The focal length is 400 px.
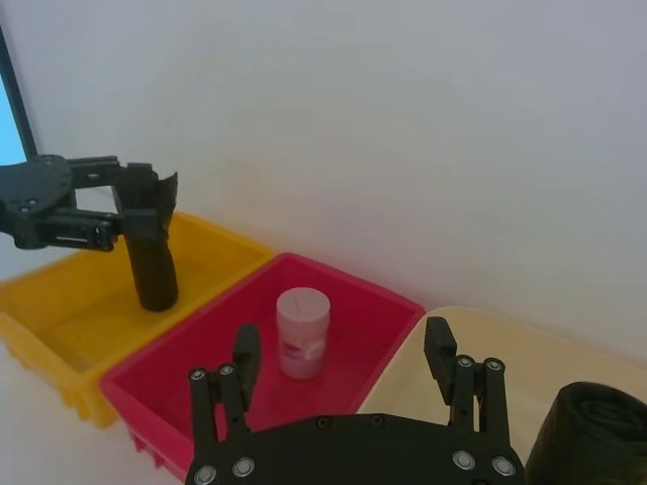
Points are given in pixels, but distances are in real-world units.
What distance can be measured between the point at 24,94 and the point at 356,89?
63.7 centimetres

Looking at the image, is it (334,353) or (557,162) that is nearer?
(557,162)

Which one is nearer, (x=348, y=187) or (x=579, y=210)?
(x=579, y=210)

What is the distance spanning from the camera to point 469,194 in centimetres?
34.0

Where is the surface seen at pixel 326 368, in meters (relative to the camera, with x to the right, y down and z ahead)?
(0.005, 0.122, 0.387)

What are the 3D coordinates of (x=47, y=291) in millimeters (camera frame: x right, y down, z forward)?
(-295, 52, 425)

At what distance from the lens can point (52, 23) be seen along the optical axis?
57.3 centimetres

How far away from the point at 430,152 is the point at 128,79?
0.422m

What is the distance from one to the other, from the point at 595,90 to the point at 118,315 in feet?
1.603

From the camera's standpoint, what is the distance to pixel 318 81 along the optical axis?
37.0cm

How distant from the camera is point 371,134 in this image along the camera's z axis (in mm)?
362

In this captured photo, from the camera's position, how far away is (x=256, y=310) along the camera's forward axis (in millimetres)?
417

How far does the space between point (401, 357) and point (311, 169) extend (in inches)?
8.28

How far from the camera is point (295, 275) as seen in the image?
0.439m

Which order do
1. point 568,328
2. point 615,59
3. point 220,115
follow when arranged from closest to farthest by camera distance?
point 615,59
point 568,328
point 220,115

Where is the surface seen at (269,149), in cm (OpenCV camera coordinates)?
(-5.8, -10.5, 44.7)

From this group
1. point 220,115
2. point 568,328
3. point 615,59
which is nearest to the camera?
point 615,59

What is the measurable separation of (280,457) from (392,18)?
32.9 centimetres

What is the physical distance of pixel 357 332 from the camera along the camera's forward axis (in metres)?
0.420

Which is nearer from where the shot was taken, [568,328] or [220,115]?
[568,328]

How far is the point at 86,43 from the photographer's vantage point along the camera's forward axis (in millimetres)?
549

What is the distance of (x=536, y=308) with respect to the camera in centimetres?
35.4

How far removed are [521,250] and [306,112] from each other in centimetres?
23.6
